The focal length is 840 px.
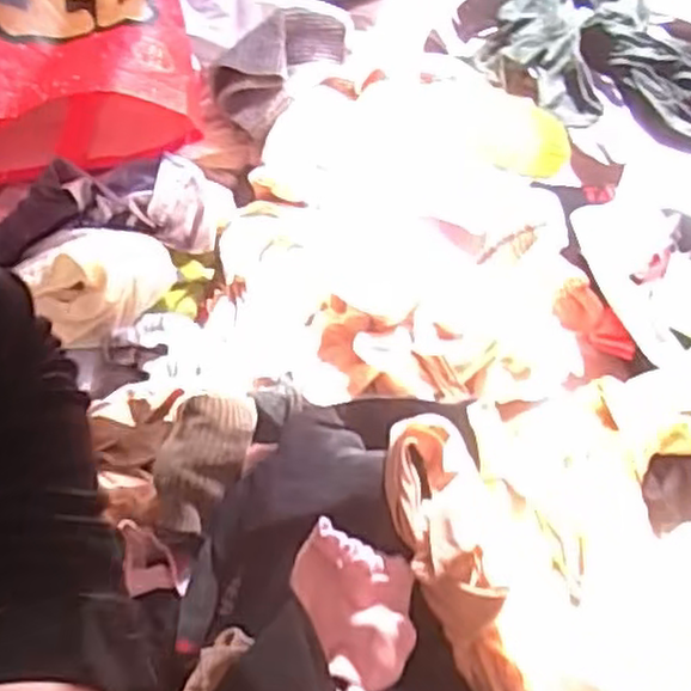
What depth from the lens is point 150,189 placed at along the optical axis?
65.0 cm

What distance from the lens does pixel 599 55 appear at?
34.78 inches

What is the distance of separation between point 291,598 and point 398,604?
0.059 m

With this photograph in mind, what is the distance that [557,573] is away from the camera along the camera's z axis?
1.816 ft

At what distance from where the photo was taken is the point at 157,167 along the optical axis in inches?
25.65

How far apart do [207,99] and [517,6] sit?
40.8 cm

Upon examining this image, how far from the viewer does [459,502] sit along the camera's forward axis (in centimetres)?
48.8

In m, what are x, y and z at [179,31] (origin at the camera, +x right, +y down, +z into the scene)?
(-0.139, -0.264, 0.671)

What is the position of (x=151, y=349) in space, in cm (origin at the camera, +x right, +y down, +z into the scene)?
(-13.1, -0.1, 58.0)

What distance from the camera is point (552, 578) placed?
0.550 m

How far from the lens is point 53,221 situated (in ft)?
2.098

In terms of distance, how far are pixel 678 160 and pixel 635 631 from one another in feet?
1.651

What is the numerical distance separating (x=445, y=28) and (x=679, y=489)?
604 mm

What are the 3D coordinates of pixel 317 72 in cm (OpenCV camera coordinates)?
(-2.5, -24.4, 71.5)

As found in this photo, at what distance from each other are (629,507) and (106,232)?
424 mm

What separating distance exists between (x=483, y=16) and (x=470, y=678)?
0.717 meters

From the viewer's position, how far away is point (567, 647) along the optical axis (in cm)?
51.8

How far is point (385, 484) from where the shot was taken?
0.477m

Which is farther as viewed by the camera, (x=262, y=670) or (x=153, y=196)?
(x=153, y=196)
